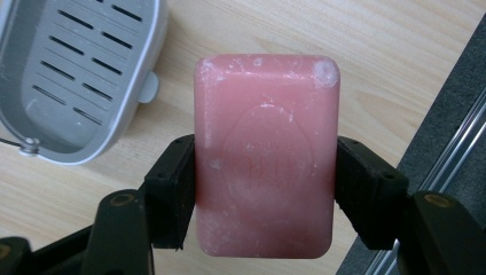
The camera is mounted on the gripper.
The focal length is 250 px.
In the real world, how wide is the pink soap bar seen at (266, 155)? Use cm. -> A grasp on the pink soap bar seen at (266, 155) requires a jaw opening of about 4.7 cm.
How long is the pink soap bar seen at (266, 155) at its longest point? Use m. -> The longest measurement of the pink soap bar seen at (266, 155) is around 0.068 m.
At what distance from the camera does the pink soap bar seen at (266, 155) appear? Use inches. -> The estimated depth of the pink soap bar seen at (266, 155) from the camera is 3.2 in.
